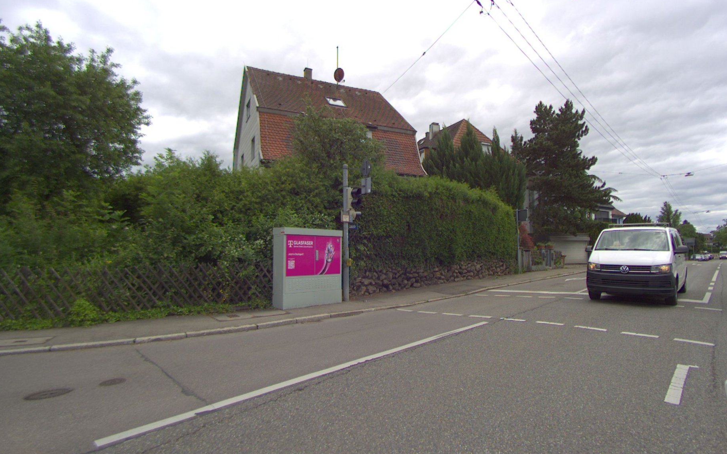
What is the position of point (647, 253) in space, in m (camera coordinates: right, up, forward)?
(6.83, -0.63, 9.43)

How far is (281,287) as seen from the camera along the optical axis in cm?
939

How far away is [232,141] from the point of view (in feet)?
94.0

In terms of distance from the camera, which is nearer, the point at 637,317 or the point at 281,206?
the point at 637,317

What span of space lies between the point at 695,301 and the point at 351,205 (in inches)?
347

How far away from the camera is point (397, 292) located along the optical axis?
39.9ft

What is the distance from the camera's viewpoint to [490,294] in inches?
451

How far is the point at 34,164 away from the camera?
33.7 ft

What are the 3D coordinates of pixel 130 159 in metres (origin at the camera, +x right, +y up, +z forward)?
(-7.84, 2.19, 13.21)

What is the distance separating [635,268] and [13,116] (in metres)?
16.0

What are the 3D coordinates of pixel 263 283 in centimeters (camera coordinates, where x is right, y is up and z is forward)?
(-247, -136, 974)

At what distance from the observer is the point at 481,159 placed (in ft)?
77.4

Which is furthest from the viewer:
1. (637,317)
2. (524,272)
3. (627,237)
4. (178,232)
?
(524,272)

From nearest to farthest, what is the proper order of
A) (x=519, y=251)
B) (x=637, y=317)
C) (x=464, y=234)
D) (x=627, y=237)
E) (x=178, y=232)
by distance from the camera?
(x=637, y=317) < (x=178, y=232) < (x=627, y=237) < (x=464, y=234) < (x=519, y=251)

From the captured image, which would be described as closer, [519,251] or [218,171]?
[218,171]

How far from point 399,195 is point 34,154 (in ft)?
33.7

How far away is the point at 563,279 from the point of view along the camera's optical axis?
15.5m

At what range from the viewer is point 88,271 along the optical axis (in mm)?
7716

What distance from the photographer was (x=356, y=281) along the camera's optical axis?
473 inches

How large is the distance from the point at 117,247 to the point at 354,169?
21.6 feet

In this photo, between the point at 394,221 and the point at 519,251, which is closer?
the point at 394,221

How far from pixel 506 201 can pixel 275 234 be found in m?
16.8

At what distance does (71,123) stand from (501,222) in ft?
56.4
